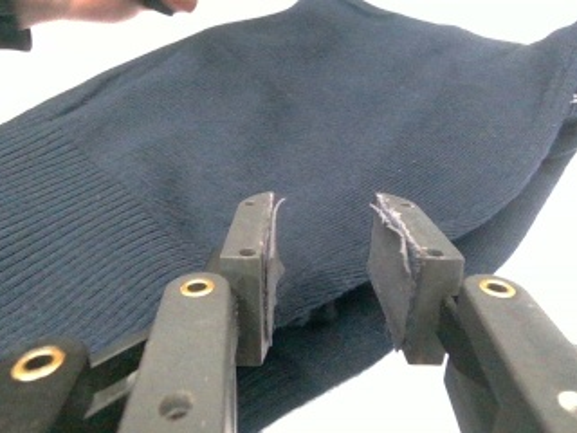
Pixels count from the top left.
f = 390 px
Taking depth into account, the navy knit sweater @ (x=318, y=116) and the surface at (x=541, y=257) are 0.135 m apart.
Between the navy knit sweater @ (x=318, y=116) and the surface at (x=368, y=44), the object deeper in the scene is the surface at (x=368, y=44).
The z-distance from the camera to the surface at (x=38, y=49) is 0.356 m.
The surface at (x=541, y=257) is at a depth of 0.166 m.
The distance between the camera and the surface at (x=56, y=271) comes out to 0.152 m.
The distance between the lens and the surface at (x=282, y=361) is 0.123 m.
